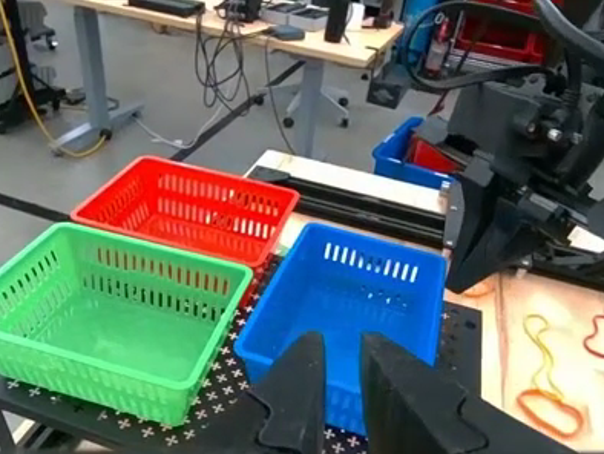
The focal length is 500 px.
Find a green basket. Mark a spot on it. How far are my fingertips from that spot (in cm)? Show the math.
Where the fingertips would meet: pixel (344, 358), depth ≈ 11.0 cm
Green basket: pixel (103, 319), depth ≈ 36.6 cm
Ahead = object depth - fingertip depth = 36.6 - 11.0 = 25.6 cm
Right of the fingertips ≈ -15.4 cm
Down from the fingertips ≈ 1.6 cm
Distance = √(ahead² + right² + down²) = √(25.6² + (-15.4)² + 1.6²) = 29.9 cm
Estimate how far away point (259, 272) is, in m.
0.380
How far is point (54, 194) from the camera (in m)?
2.227
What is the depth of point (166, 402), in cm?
27.6
